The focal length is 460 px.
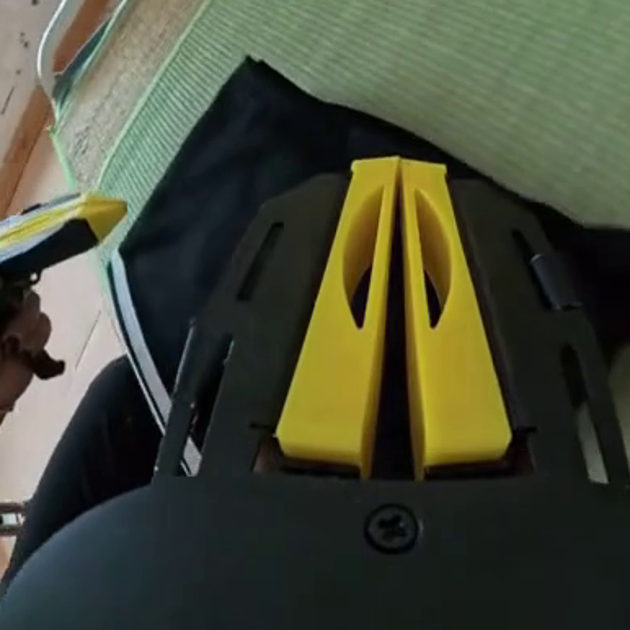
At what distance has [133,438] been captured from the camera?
1.193 feet

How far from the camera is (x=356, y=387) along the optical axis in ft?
0.24

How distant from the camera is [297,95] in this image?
0.864 feet

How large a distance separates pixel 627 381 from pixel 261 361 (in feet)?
0.59

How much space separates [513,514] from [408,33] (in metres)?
0.29

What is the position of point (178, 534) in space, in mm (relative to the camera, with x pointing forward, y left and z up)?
(55, 17, -28)

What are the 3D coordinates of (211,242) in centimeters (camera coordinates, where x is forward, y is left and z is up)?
(29.4, 6.8, 4.5)

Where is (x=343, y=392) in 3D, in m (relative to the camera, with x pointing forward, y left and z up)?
(0.073, -0.004, -0.012)

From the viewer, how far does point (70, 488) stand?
0.36m

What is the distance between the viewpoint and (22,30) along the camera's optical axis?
5.650ft

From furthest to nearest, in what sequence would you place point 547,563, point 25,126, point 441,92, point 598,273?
point 25,126
point 441,92
point 598,273
point 547,563

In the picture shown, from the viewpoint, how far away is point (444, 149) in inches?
9.34

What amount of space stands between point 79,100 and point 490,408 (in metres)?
0.69

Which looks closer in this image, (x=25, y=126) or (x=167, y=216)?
(x=167, y=216)

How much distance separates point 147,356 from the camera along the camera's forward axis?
1.033 ft

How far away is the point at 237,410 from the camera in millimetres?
72

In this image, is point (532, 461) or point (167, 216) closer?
point (532, 461)

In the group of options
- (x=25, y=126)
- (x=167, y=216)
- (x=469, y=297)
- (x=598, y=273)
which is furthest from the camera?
(x=25, y=126)

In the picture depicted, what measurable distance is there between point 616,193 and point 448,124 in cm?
10.3

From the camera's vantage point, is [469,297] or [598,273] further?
[598,273]

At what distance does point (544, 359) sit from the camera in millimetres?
71

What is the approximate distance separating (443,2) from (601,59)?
0.12 meters

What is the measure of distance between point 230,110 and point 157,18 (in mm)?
308
